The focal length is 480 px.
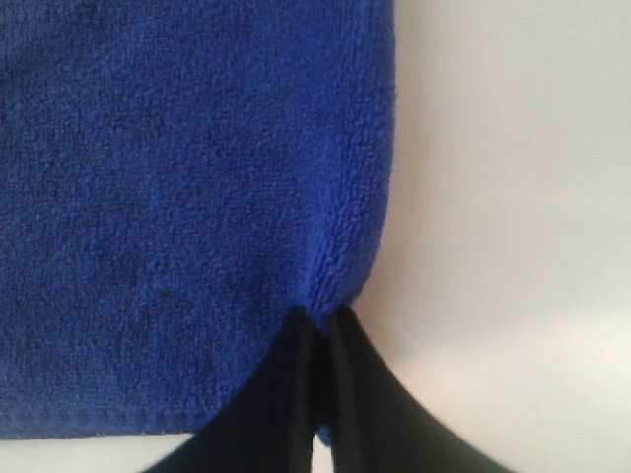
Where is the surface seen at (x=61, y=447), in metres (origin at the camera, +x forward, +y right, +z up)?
(0.131, -0.068, -0.063)

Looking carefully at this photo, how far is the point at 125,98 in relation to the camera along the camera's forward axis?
124mm

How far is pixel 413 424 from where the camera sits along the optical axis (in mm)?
71

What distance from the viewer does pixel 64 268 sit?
0.126m

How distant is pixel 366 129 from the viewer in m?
0.114

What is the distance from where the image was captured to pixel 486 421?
124 mm

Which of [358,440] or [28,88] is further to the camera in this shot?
[28,88]

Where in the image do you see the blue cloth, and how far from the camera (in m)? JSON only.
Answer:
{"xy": [188, 197], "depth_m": 0.124}

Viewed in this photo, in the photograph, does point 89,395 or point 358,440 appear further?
point 89,395

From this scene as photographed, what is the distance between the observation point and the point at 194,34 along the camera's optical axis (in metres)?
0.123

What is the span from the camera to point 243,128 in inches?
4.87

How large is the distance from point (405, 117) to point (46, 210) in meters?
0.094

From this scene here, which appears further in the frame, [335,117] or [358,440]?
[335,117]

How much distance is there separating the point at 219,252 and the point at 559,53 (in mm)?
96

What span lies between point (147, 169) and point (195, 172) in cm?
1.3

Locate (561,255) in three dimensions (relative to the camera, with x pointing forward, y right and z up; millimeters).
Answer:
(120, 61, -10)

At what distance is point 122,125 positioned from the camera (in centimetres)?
12.5

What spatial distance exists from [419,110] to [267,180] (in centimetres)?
4.1
